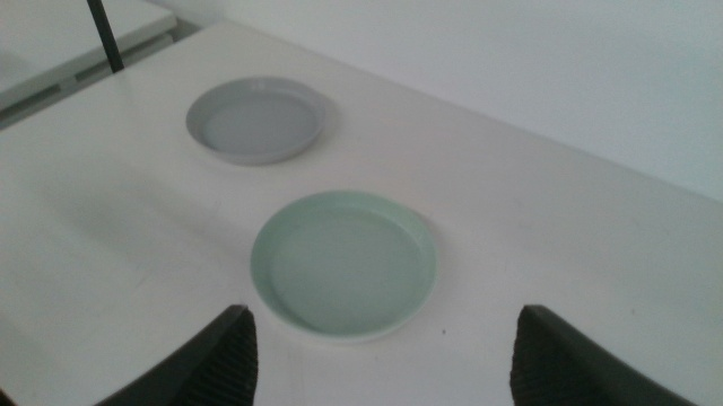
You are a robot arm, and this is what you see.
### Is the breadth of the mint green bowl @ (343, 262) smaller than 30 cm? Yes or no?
Yes

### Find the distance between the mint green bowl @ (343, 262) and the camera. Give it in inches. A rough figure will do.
21 in

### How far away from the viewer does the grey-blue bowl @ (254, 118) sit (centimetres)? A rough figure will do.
71 cm

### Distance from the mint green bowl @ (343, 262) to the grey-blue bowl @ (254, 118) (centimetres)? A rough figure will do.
29 cm

